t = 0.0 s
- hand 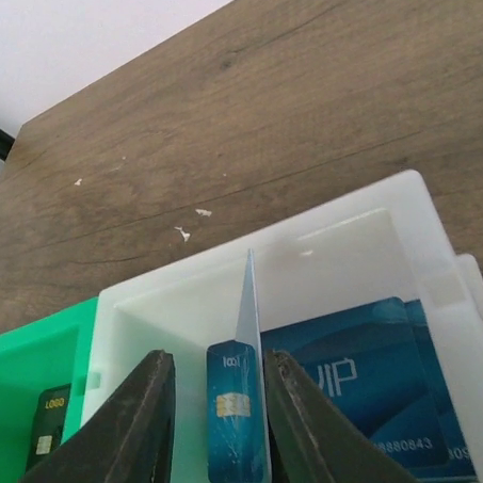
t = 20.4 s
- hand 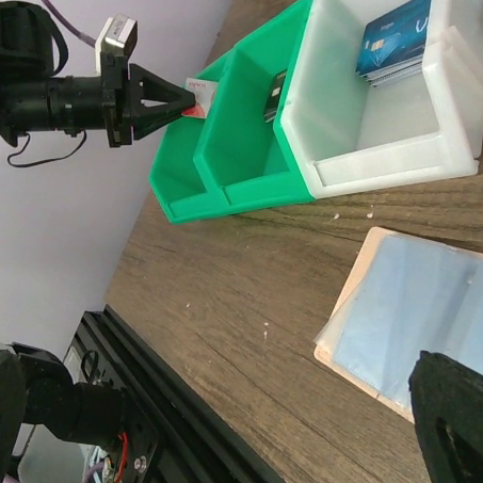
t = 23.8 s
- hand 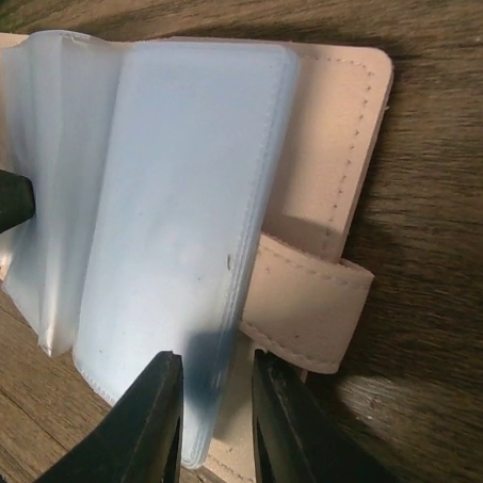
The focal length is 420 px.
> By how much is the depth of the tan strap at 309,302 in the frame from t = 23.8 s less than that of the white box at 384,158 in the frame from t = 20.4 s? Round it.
19 centimetres
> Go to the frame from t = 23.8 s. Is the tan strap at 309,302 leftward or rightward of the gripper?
right
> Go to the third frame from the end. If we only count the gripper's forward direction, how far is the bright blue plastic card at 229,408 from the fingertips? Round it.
4 centimetres
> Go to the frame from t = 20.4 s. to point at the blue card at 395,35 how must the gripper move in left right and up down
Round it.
right: 14 centimetres; up: 7 centimetres
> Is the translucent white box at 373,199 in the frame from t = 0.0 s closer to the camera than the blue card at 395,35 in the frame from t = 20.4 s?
yes
